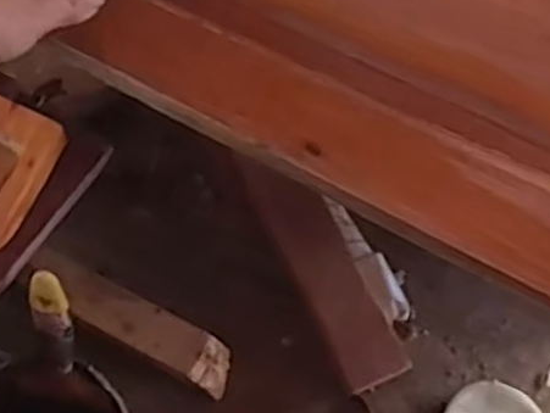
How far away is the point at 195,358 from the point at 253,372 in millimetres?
66

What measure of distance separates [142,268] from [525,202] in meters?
0.32

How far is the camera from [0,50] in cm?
41.1

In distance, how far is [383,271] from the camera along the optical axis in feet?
2.26

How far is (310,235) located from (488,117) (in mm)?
191

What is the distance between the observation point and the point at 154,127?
0.72 meters

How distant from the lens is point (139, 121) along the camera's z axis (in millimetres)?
717

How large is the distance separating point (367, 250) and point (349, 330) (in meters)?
0.08

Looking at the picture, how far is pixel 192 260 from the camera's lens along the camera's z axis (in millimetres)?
696

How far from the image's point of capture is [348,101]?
483 millimetres

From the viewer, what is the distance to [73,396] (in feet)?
1.85

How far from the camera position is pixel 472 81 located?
0.50m

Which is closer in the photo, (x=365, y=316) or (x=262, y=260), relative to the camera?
(x=365, y=316)

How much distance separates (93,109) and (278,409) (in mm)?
288

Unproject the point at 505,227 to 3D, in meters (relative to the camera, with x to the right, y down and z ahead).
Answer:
(0.117, 0.010, 0.460)

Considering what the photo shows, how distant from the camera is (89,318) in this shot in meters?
0.62

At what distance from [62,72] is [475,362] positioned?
40.3cm

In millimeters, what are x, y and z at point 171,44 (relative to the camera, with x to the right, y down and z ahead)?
(-61, -95, 492)

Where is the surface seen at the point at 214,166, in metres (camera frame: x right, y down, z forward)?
(-0.052, -0.034, 0.721)
